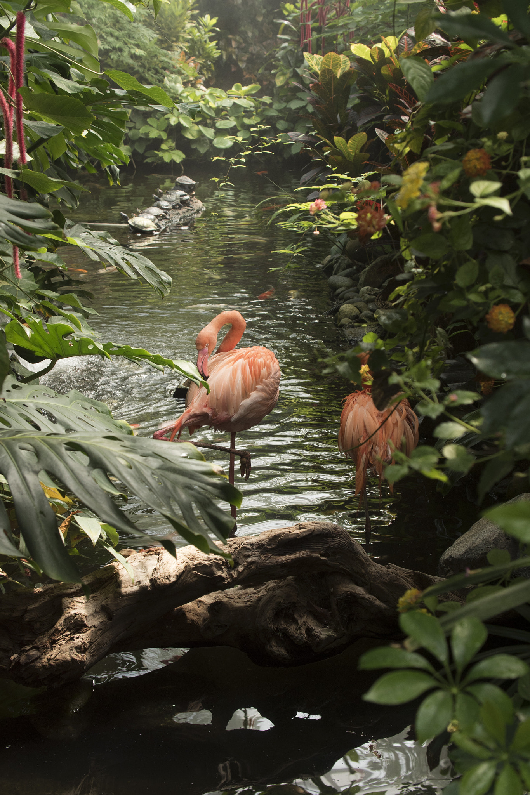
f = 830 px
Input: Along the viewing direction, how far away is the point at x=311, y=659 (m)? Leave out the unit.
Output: 2.58
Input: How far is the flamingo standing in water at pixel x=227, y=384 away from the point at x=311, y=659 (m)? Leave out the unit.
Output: 1.25
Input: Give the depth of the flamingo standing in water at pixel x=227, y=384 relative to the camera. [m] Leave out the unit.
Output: 3.43
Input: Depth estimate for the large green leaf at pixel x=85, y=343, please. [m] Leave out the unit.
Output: 2.26
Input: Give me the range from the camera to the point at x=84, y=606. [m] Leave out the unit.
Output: 2.42
